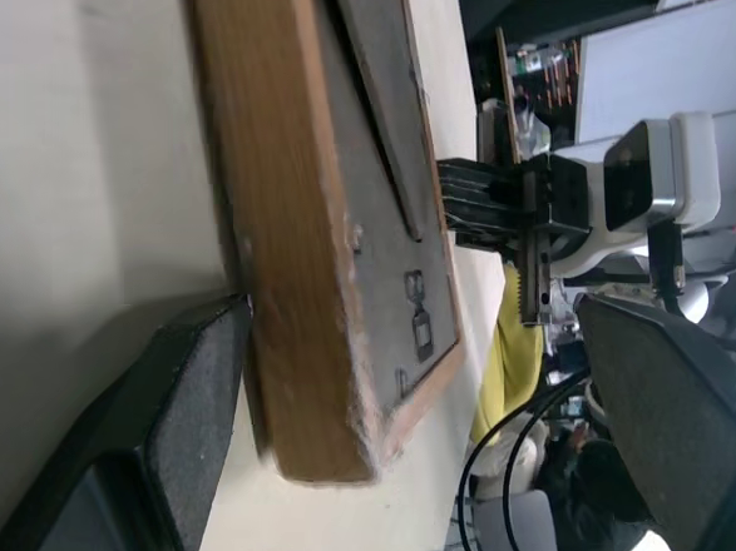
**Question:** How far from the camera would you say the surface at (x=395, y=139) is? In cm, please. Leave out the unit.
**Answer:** 14.6

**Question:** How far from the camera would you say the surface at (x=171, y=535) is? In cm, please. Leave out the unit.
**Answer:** 6.4

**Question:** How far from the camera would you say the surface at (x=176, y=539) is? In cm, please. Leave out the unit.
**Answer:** 6.4

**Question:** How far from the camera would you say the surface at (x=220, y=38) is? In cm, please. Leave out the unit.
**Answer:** 10.1

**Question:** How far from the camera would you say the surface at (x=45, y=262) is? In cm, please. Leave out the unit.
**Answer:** 7.3

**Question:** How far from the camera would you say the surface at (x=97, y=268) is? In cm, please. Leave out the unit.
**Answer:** 8.0

